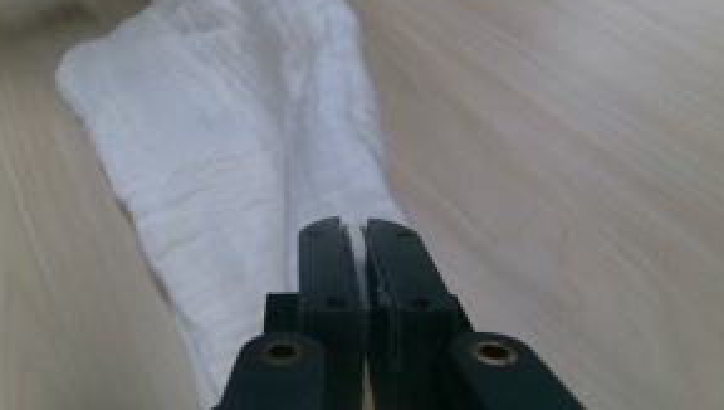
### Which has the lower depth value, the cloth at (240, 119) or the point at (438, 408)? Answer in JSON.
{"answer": "point at (438, 408)"}

